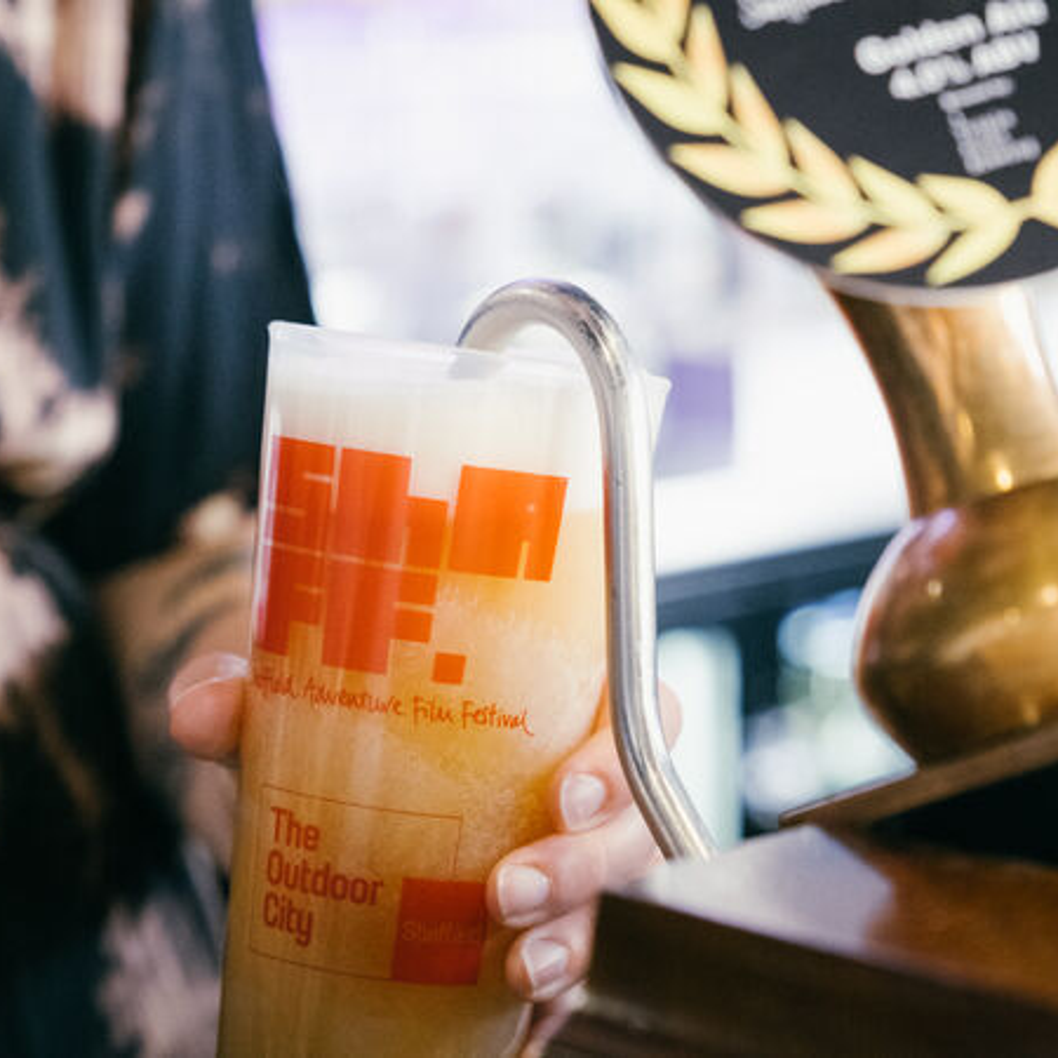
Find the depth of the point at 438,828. 70.6 cm.
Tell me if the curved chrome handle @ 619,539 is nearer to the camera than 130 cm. Yes.
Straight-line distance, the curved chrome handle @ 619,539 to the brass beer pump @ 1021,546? 9.4 cm.
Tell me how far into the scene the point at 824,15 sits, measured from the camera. 63.4 cm.
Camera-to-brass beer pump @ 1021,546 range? 64.7 cm.
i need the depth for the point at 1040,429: 66.8 cm.
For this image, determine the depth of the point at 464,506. 69.6 cm.
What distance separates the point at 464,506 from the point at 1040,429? 14.3 cm.
